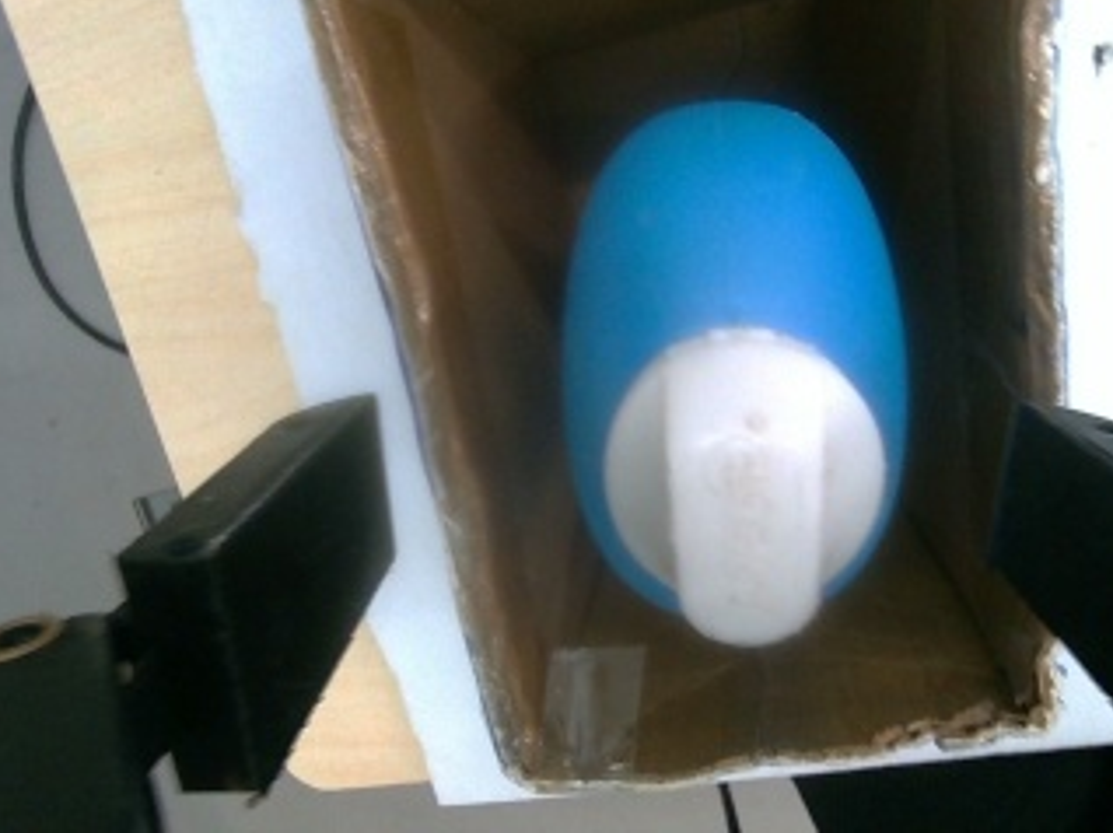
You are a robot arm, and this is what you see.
the bottle depth (from camera) (metres) = 0.08
the bottle physical width (metres) = 0.05
